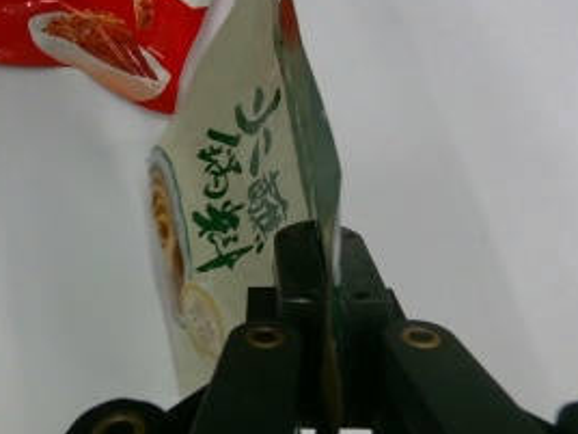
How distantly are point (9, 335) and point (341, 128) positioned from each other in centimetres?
18.9

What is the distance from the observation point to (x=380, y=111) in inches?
10.15

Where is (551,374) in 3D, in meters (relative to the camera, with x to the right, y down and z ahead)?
(0.126, 0.076, 0.227)

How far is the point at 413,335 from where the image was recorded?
0.234ft

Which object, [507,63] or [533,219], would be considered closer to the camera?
[533,219]

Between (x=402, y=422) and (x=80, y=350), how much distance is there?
18.0cm

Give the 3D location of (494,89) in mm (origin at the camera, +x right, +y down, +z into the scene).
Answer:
(116, -72, 270)

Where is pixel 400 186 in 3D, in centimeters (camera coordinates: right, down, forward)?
(5.7, -1.6, 24.6)

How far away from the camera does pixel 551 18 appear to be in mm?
290

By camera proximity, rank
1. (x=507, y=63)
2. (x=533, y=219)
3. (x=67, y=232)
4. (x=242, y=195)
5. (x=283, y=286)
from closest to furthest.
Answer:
(x=283, y=286)
(x=242, y=195)
(x=67, y=232)
(x=533, y=219)
(x=507, y=63)

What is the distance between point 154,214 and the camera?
22.0cm

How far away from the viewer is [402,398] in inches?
2.47

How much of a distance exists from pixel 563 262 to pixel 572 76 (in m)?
0.11

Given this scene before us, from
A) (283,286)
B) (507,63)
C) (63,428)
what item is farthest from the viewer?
(507,63)

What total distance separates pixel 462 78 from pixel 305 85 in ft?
0.68

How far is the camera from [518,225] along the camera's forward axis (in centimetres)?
24.8

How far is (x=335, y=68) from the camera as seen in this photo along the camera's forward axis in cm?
26.3

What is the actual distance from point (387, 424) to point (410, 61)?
238 mm

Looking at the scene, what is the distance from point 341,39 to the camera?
26.8 centimetres

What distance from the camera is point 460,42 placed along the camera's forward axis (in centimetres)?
27.7

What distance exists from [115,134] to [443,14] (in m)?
0.20

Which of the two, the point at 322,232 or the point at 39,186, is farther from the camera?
the point at 39,186

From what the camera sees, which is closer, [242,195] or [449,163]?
[242,195]
